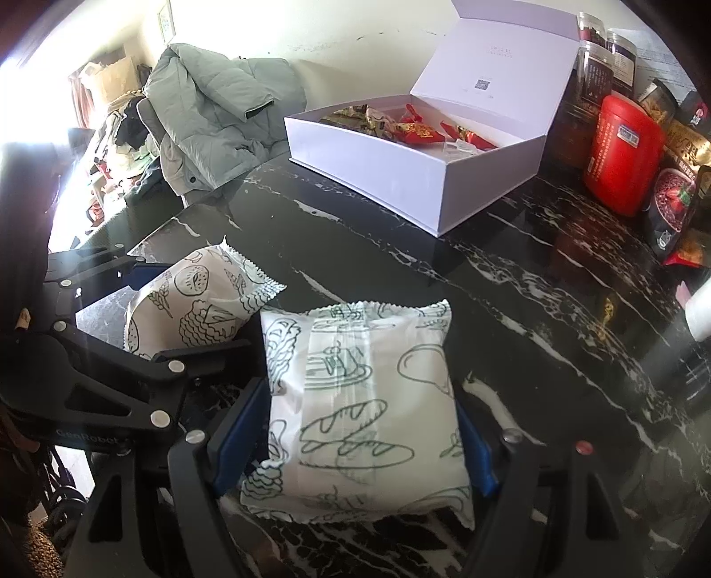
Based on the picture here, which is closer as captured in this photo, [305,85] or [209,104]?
[209,104]

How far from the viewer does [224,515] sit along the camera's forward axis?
0.090m

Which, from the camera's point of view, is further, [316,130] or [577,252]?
[316,130]

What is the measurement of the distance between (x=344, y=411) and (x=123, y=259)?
165mm

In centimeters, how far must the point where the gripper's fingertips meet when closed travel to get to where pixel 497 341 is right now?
8.1

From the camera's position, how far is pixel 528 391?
117 mm

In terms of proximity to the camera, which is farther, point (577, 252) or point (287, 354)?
point (577, 252)

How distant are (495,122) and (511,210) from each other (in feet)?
0.544

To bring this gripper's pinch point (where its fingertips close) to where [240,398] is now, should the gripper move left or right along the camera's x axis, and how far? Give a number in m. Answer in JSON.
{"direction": "left", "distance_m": 0.043}

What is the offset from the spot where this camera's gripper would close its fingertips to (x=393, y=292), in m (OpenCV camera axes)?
(0.023, -0.046, 0.033)

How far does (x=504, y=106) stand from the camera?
0.240 meters

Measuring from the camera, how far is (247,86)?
537 millimetres

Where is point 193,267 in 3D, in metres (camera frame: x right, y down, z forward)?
(-0.085, -0.021, 0.127)

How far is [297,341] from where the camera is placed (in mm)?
100

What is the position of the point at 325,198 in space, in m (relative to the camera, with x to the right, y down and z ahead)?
(-0.025, -0.099, 0.234)

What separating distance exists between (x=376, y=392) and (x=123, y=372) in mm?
94

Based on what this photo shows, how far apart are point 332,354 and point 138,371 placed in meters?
0.076

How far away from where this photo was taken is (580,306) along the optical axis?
5.65 inches

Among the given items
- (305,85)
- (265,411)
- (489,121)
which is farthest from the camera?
(305,85)

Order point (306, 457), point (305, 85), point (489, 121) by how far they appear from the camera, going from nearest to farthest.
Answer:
point (306, 457) → point (489, 121) → point (305, 85)

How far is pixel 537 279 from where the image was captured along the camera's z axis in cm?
16.0

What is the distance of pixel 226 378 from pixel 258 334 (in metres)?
0.031

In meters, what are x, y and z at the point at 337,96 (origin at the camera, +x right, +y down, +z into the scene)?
(-0.047, -0.645, 0.649)

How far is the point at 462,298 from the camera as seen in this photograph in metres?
0.156

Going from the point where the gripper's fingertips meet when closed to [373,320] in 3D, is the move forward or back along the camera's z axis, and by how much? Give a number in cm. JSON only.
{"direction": "back", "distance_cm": 2.4}

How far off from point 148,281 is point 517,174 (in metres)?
0.336

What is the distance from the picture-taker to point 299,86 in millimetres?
649
